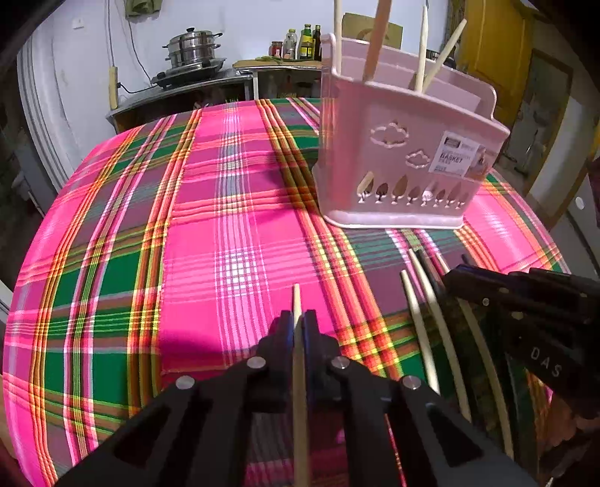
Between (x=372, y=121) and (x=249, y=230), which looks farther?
(x=249, y=230)

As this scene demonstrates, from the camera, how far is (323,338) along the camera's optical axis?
0.095 meters

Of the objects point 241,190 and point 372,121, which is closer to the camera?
point 372,121

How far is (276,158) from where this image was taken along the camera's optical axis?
0.761ft

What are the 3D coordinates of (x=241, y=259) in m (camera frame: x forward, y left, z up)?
(0.152, 0.037, -0.001)

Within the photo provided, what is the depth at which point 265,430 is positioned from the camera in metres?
0.090

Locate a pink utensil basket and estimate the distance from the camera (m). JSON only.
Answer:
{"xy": [405, 164], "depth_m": 0.132}

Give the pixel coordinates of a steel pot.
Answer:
(192,49)

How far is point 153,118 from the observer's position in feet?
2.831

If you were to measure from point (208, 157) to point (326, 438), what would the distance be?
0.280 m

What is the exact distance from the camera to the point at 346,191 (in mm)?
153

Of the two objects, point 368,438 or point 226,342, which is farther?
point 226,342

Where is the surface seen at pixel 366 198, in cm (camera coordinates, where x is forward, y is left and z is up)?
(15.6, -5.0, 4.2)

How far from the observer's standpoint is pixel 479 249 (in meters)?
0.165

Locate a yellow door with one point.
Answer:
(484, 45)

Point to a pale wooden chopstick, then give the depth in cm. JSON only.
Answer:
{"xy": [296, 300], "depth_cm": 13.2}

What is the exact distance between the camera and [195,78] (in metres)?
0.711

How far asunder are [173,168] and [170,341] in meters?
0.198

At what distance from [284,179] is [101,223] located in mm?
196

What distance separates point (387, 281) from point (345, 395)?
0.096 meters

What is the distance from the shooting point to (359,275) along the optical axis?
0.147 meters
